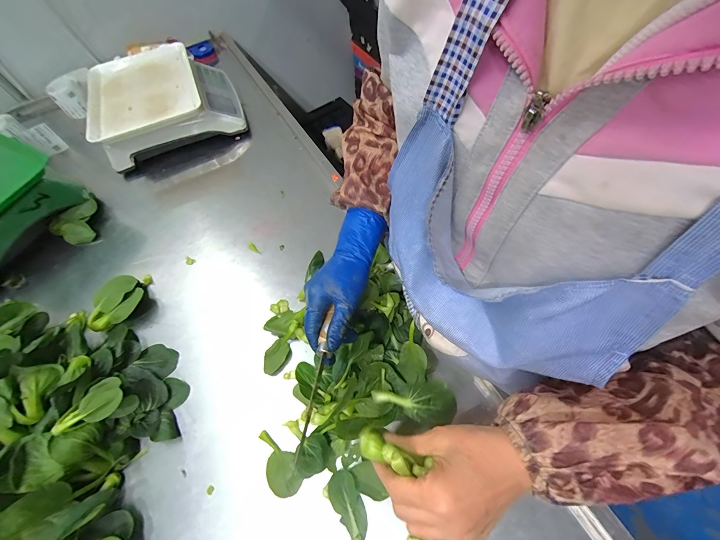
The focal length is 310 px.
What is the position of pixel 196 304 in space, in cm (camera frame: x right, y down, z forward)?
(-25.6, 5.5, 47.9)

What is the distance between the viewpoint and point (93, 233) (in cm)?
54.2

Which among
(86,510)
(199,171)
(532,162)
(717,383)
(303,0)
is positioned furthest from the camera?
(303,0)

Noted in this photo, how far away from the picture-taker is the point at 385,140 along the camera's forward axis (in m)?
0.37

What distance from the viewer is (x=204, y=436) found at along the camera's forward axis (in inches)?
15.31

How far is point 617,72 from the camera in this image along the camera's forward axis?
121mm

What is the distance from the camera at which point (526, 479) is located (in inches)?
8.87

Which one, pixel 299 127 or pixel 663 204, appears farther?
pixel 299 127

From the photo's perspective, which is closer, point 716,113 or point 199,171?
point 716,113

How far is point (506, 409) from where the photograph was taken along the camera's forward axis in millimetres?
263

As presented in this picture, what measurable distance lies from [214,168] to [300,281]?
40.2cm

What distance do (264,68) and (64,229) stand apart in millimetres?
680

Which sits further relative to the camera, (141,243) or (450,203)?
(141,243)

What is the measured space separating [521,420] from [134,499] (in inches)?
17.28

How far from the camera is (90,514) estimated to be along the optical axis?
318 millimetres

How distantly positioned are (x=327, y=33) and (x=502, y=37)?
42.28 inches

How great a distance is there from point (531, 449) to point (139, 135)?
2.432 ft

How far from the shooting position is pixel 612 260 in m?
0.17

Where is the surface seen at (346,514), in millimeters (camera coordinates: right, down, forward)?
(-14, 268, 334)

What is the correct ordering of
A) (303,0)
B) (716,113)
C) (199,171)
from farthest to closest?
(303,0)
(199,171)
(716,113)

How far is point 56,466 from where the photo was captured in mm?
319

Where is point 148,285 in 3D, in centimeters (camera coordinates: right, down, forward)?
(-34.6, 2.5, 49.8)

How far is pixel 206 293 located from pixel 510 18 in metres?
0.49
